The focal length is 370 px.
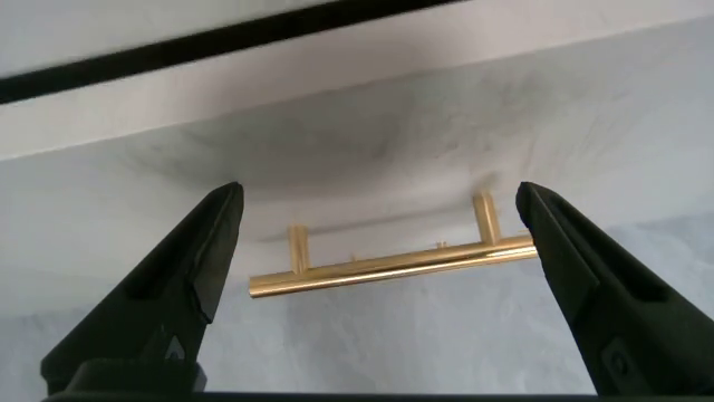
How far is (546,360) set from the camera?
0.559 metres

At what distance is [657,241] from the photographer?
57.5 cm

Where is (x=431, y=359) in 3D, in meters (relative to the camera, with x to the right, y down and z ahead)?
(0.125, 0.258, 0.590)

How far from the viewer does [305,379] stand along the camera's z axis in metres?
0.620

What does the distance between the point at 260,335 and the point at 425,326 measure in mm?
298

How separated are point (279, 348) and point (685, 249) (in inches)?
27.13

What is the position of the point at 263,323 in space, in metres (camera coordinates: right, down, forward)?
(-0.167, 0.225, 0.665)

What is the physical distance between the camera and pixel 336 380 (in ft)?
1.996

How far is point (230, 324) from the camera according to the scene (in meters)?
0.676

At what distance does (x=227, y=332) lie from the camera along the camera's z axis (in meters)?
0.670

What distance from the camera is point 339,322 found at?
637 mm

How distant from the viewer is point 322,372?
2.025 feet

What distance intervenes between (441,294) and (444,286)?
0.014 meters
